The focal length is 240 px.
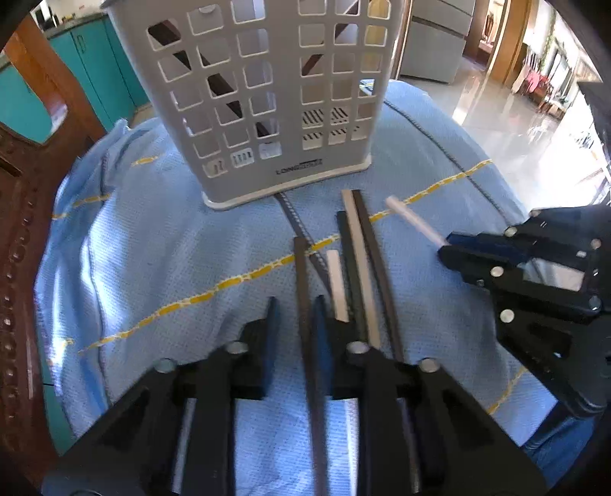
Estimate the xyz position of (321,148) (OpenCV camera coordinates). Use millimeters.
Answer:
(17, -64, 144)

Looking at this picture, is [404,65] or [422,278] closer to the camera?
[422,278]

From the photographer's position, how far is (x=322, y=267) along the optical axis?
0.443 ft

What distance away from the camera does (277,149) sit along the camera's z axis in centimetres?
13.4

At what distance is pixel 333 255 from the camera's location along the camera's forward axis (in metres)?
0.135

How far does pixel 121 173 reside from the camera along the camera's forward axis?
0.175 metres

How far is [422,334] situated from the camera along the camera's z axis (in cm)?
11.3

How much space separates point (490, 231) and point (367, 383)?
0.164 m

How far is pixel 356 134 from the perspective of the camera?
141 mm

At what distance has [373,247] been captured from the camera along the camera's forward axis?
138mm

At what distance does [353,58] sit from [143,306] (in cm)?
18.8

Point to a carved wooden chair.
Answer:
(19, 190)

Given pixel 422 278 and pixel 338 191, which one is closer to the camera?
pixel 422 278

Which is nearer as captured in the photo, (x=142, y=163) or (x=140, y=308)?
(x=140, y=308)

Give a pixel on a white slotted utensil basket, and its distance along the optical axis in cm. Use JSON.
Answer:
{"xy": [264, 99], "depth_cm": 10.2}

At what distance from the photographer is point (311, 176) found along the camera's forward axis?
0.163m

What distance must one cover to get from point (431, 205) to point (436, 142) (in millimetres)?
89

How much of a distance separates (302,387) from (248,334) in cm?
4.5

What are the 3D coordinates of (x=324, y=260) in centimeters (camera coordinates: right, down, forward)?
(1.7, 0.8, 13.7)
